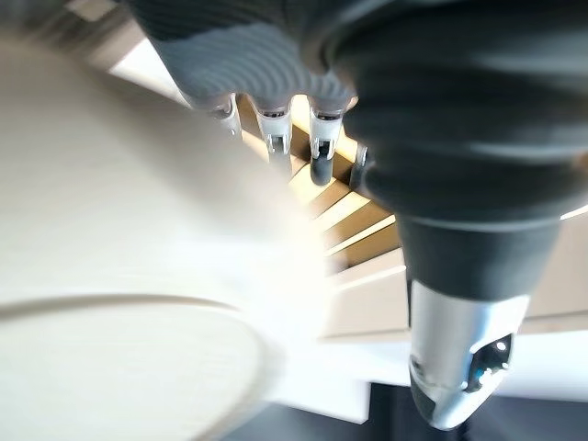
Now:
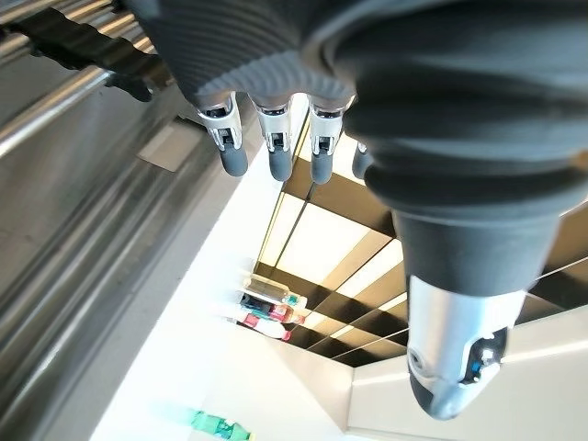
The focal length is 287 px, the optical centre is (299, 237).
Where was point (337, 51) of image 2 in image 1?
on the gripper
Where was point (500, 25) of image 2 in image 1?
on the gripper
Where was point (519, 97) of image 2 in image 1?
on the gripper
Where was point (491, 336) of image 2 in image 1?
on the gripper
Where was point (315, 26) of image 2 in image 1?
on the gripper
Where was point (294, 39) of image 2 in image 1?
on the gripper
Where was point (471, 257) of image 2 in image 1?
on the gripper
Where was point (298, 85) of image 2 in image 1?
on the gripper
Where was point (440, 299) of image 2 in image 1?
on the gripper
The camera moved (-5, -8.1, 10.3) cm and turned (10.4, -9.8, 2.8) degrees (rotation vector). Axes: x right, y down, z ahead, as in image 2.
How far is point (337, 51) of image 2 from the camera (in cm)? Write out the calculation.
Same point in image 1: it moves with the camera, so can't triangulate
Estimated depth: about 6.0 cm
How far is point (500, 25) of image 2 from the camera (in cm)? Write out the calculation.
Same point in image 1: it moves with the camera, so can't triangulate
Estimated depth: about 4.5 cm
